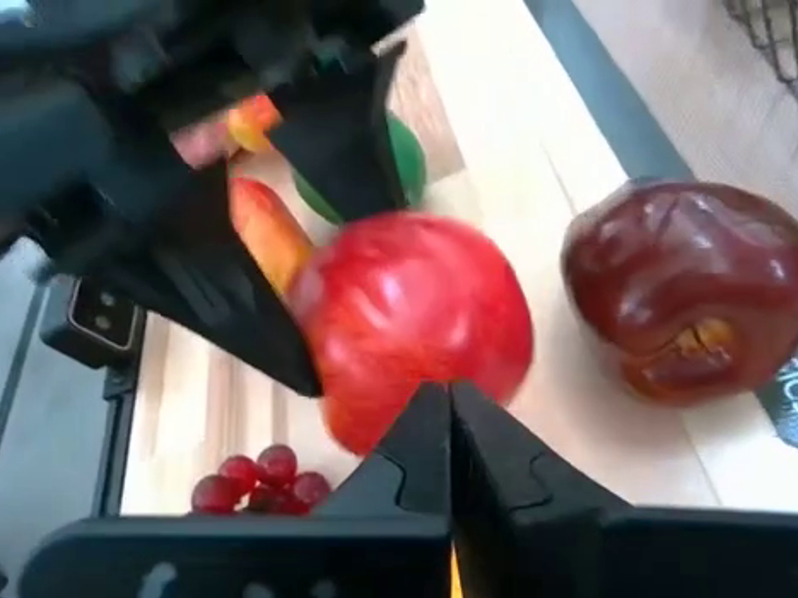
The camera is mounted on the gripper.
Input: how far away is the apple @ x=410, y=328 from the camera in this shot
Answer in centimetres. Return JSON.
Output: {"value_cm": 15.4}
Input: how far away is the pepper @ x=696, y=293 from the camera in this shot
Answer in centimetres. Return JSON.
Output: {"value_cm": 16.4}
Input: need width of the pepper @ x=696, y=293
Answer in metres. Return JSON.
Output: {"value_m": 0.065}
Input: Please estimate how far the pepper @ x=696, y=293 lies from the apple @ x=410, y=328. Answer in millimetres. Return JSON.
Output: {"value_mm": 86}
